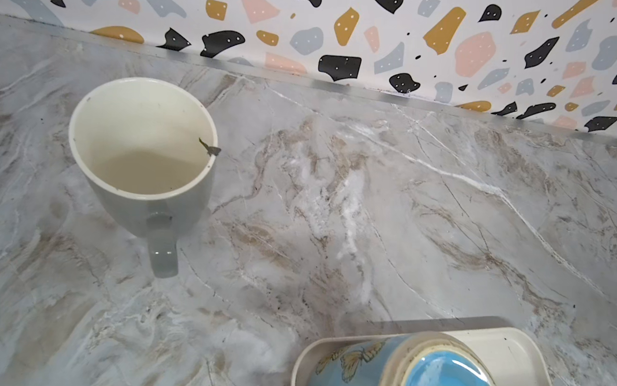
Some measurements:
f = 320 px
Give the depth of the spot at x=337, y=365 relative to the camera. Roughly is fine.
21cm

Give the depth of the spot at x=416, y=69 relative to the camera. Roughly is fine.
46cm

Give the depth of the spot at x=572, y=261 relative to the camera. Roughly is fine.
42cm

Give the depth of the spot at x=48, y=283 relative to the camera. Roughly is fine.
23cm

Give the depth of the spot at x=141, y=373 relative to the camera. Roughly is fine.
22cm

Give the depth of the spot at x=438, y=176 relative to the camera. Roughly is fine.
41cm

Estimate the real-world distance between the spot at x=48, y=283 and the spot at x=416, y=69. Roughly is fine.
46cm

